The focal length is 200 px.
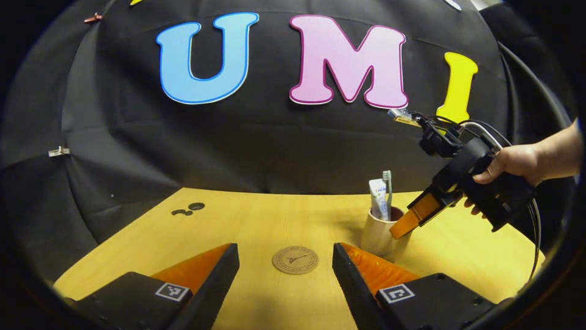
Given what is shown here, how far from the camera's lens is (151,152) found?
528mm

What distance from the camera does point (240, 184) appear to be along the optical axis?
2.039 ft

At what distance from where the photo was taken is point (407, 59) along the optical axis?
45.2 cm

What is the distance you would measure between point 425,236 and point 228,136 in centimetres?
60.2

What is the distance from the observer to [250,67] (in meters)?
0.46

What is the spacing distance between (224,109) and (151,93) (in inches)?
10.15

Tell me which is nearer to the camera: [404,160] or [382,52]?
[382,52]

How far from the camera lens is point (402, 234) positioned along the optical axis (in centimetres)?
27.0

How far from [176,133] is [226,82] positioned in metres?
0.24

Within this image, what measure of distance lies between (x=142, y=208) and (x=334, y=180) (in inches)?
27.75

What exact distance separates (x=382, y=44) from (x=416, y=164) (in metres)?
0.47

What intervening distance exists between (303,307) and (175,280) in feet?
0.73

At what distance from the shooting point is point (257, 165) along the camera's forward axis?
59.3cm

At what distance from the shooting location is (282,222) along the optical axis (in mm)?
456

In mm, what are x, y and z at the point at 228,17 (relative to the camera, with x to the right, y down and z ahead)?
(-180, -476, 381)

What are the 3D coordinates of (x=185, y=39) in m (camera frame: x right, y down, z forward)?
(-0.310, -0.414, 0.391)

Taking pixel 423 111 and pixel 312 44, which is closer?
pixel 312 44

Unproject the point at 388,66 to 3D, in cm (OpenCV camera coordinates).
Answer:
(28.8, -33.1, 46.7)

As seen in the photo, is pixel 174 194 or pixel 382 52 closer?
pixel 382 52

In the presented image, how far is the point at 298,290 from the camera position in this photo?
246 mm

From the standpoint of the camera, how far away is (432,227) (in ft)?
1.28
